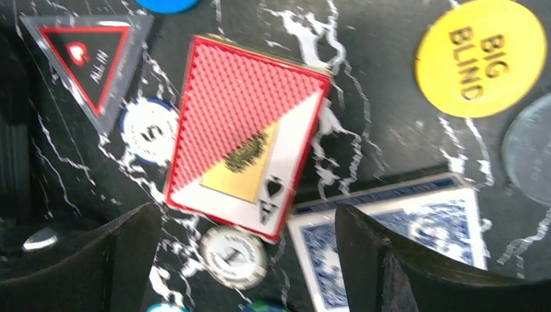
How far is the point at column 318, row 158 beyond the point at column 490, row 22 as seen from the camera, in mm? roughly 38 mm
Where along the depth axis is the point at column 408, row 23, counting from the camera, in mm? roughly 160 mm
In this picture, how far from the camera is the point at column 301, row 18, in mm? roughly 167 mm
